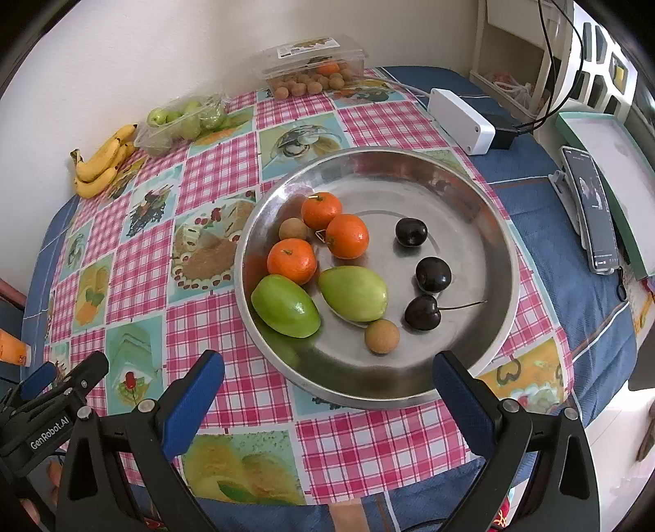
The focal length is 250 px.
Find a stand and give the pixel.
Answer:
(564, 194)

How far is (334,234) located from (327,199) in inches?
1.61

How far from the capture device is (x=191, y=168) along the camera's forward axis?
31.6cm

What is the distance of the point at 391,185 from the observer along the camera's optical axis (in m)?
0.241

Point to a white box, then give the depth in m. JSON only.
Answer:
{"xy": [461, 115], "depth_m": 0.235}

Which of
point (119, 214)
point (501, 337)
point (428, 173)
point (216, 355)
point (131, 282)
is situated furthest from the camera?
point (119, 214)

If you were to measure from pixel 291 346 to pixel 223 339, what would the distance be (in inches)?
2.80

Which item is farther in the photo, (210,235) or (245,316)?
(210,235)

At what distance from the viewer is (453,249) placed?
210mm

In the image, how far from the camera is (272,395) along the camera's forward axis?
0.604 ft

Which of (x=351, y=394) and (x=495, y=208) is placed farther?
(x=495, y=208)

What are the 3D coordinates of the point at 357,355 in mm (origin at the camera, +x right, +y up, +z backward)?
(25, -58, -188)

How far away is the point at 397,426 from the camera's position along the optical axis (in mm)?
160

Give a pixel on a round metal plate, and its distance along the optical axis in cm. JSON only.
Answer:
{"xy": [430, 176], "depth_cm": 22.1}

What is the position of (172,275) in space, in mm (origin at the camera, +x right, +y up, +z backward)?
(-173, 7, -246)

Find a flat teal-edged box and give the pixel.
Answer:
(614, 172)

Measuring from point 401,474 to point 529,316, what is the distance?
6.97 inches

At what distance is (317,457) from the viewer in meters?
0.157

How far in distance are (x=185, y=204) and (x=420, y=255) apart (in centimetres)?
29.3

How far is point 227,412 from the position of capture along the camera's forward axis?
181 millimetres

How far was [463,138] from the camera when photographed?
253mm
